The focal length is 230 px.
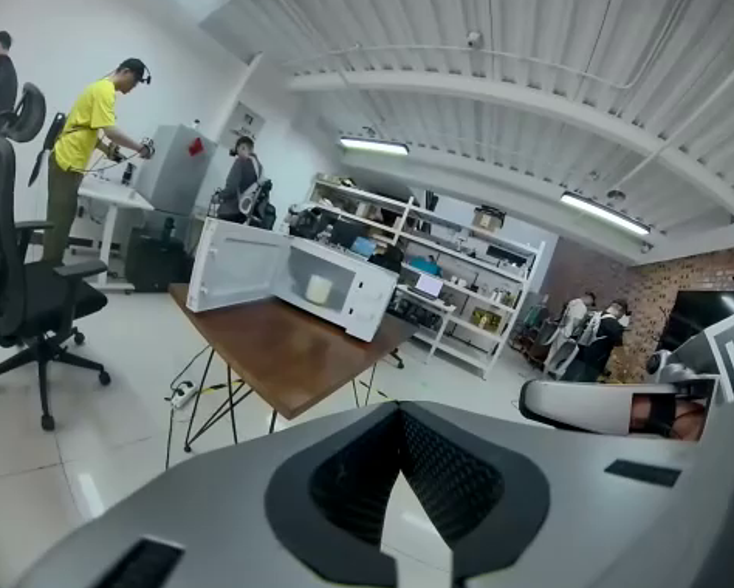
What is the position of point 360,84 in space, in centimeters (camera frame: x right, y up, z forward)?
(-15.6, 230.0, 204.6)

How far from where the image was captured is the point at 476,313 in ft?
9.937

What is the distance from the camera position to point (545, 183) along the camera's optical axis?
8.247ft

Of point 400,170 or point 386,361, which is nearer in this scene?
point 386,361

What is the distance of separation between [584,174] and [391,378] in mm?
3260

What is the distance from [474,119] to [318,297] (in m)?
2.747

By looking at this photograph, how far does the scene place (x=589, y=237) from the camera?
2515mm

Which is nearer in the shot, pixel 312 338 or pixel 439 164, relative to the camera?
pixel 312 338

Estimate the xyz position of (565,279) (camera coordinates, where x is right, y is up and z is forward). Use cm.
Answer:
(461.0, 30.5, 427.8)

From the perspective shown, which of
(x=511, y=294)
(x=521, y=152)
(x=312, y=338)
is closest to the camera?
(x=312, y=338)

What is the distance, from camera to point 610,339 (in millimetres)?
1715

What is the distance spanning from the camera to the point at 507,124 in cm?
190.2

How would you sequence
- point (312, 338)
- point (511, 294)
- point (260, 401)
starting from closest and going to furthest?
point (312, 338) → point (260, 401) → point (511, 294)

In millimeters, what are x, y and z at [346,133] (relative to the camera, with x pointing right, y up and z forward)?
(-476, 3026, 3921)

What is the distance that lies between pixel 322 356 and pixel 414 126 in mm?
3437

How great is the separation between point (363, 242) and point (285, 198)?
5.436 ft

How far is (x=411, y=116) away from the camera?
2626 mm

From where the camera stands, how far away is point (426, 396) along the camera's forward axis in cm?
201.2

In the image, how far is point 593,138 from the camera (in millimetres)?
1328

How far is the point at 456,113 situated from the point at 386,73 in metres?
0.923

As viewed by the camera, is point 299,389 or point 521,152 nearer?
point 299,389

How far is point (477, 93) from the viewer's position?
1.498 meters

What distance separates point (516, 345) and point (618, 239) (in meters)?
3.648
